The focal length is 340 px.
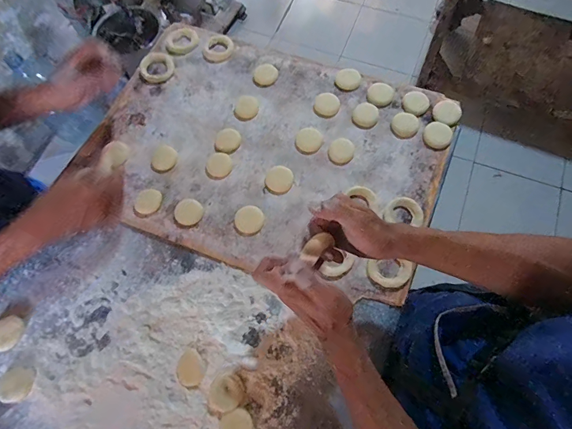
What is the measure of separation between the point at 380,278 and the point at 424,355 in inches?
4.76

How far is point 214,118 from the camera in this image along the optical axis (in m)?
0.65

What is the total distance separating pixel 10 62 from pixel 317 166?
1.59 m

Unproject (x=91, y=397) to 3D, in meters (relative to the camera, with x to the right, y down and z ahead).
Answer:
(-0.270, 0.256, 0.499)

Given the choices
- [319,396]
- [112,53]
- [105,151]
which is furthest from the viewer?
[112,53]

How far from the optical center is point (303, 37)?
2060 millimetres

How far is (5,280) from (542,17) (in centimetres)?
217.4

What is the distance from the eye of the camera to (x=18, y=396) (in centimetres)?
51.4

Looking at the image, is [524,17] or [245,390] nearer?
[245,390]

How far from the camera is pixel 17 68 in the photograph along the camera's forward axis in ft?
4.96

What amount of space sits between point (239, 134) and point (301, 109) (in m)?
0.12

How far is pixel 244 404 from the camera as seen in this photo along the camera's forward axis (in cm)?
47.8

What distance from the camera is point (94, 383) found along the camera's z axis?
1.627 ft

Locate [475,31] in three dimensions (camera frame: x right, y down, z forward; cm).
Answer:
(98.0, -94.5, 170.0)

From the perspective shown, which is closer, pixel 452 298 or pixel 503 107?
pixel 452 298

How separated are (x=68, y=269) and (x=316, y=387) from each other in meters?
0.43

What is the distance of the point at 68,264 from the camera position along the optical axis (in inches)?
22.79

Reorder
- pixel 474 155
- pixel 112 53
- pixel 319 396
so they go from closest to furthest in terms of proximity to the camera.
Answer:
1. pixel 319 396
2. pixel 474 155
3. pixel 112 53

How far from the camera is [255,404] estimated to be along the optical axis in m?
0.48

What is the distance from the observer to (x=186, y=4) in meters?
1.82

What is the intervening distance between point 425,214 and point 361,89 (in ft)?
0.88

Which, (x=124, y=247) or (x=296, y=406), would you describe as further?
(x=124, y=247)

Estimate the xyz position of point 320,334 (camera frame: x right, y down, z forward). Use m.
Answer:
(0.042, 0.142, 0.403)
